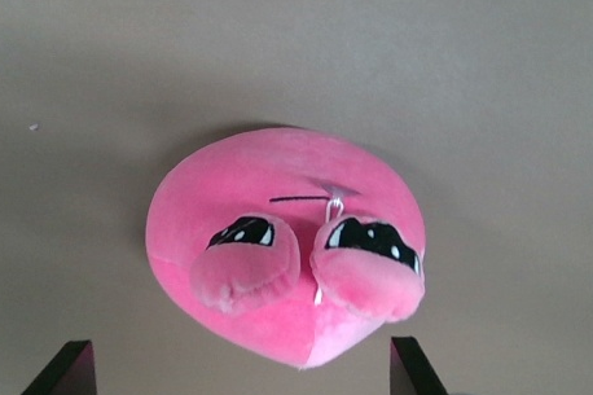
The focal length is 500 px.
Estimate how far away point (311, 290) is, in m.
0.260
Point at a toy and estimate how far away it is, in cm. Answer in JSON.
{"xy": [286, 241], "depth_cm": 23.7}
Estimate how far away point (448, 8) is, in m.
0.378
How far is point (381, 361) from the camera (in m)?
0.438
